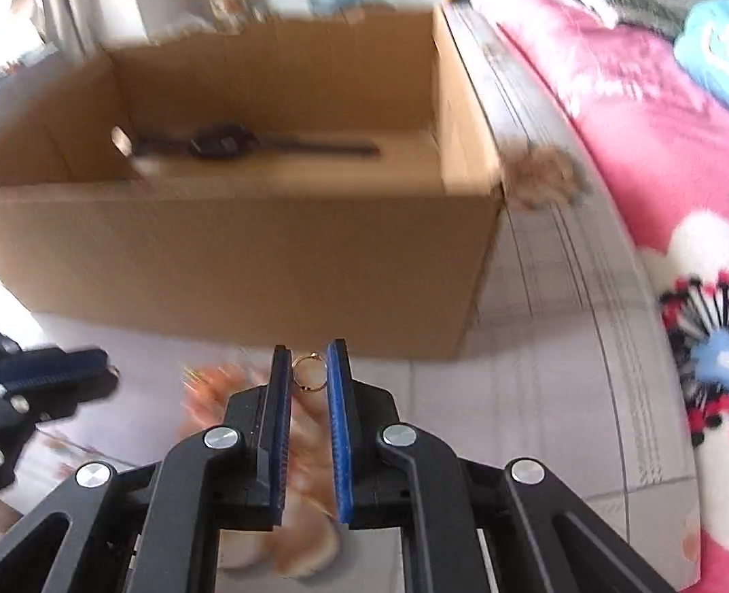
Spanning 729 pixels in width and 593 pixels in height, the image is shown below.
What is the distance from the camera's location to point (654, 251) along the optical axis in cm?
23.5

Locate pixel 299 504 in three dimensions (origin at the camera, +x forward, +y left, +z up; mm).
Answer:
(172, 27, -95)

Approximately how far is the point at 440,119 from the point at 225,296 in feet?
0.71

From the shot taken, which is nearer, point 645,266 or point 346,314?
point 346,314

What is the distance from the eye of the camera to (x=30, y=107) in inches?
8.32

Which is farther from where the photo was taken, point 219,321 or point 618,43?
point 618,43

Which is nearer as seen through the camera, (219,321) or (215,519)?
(215,519)

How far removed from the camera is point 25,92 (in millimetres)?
1051

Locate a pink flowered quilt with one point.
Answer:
(717, 282)

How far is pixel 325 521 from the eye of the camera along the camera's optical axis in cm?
16.7

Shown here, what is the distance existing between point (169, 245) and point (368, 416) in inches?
4.29

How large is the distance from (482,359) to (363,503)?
15.1cm

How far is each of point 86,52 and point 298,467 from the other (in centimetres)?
206.6

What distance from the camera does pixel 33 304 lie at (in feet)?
0.74

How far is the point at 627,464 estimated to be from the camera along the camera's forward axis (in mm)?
152

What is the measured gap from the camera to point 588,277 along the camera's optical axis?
220 millimetres

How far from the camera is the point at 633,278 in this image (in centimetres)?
21.5

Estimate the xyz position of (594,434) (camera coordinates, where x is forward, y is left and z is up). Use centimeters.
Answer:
(16.6, -10.9, -6.6)

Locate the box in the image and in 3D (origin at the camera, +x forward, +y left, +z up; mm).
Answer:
(244, 243), at (146, 44, 19)

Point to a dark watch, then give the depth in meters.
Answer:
[220,143], 0.324 meters
